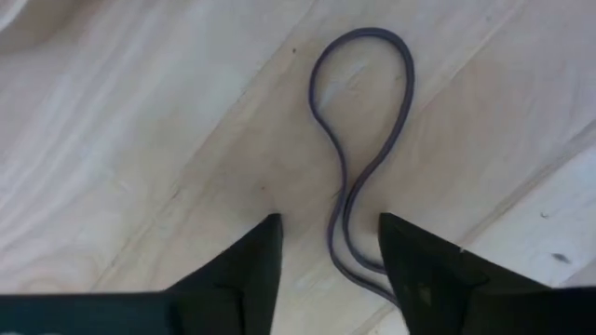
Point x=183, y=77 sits 8.2 cm from the camera.
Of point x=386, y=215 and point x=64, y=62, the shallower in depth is point x=64, y=62.
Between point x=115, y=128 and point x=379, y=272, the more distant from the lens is point x=379, y=272.
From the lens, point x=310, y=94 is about 8.5 cm away.
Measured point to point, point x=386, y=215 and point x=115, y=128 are 8.8 cm apart.
